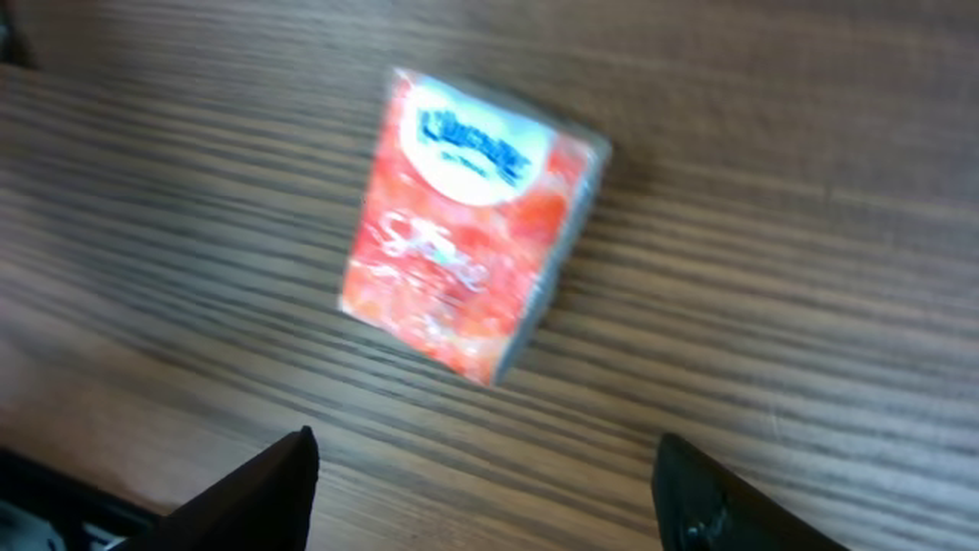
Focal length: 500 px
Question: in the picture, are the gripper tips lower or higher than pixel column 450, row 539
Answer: Higher.

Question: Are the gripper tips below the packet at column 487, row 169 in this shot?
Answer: Yes.

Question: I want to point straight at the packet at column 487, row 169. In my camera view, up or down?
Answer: Up.

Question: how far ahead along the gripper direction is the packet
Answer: 1.8 inches.

